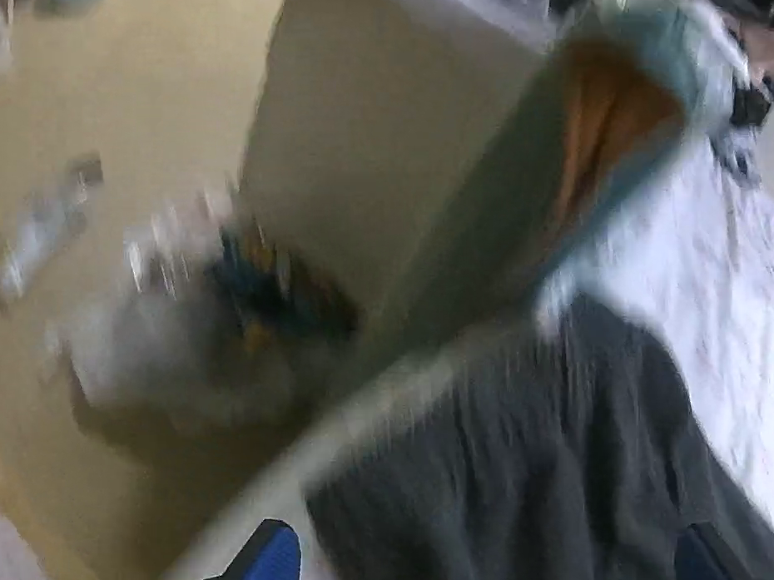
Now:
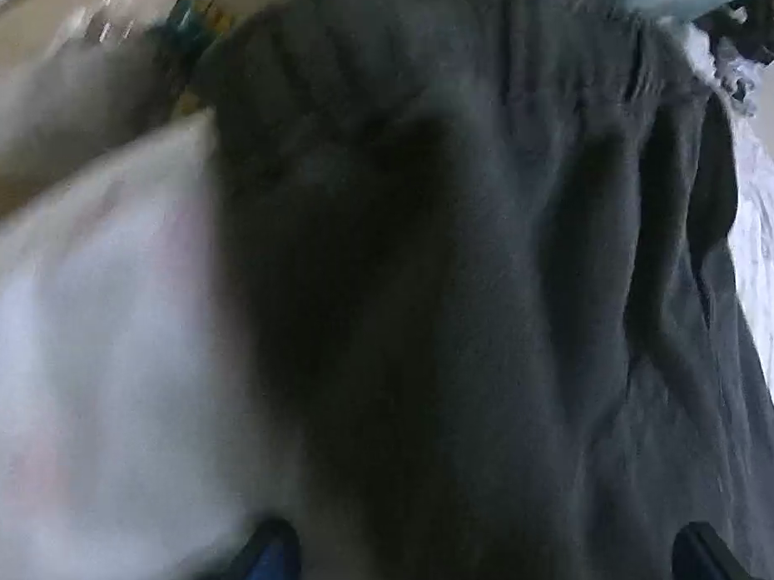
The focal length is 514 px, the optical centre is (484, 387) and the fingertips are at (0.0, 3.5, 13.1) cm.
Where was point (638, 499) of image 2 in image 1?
out of view
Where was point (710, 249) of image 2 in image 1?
[675, 436]
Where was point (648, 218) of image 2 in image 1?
[600, 458]
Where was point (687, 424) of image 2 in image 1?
out of view
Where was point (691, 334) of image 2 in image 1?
[655, 523]
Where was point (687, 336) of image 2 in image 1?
[650, 529]
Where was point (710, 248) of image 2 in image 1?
[675, 436]
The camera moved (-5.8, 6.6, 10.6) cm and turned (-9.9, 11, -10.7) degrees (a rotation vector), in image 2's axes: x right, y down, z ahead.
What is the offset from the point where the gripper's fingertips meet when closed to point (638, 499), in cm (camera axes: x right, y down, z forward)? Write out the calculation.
Match in image 1: out of view, so can't triangulate
Estimated depth: about 17.7 cm
Right of the camera: about 5.6 cm
Down from the camera: about 4.1 cm
From the fingertips = (right, down, depth) - fingertips = (5.6, 4.1, 17.7) - (0.0, 3.5, 13.1) = (5.6, 0.6, 4.6) cm
If I closed now, would that point be between the fingertips? no
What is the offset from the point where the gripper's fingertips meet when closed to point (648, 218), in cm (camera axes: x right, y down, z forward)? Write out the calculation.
Match in image 1: (600, 458)
Lens distortion: too large to triangulate
Estimated depth: about 19.0 cm
Right of the camera: about 6.6 cm
Down from the camera: about -6.8 cm
From the fingertips = (right, down, depth) - fingertips = (6.6, -6.8, 19.0) - (0.0, 3.5, 13.1) = (6.6, -10.3, 5.9) cm
If I closed now, would that point be between the fingertips? no
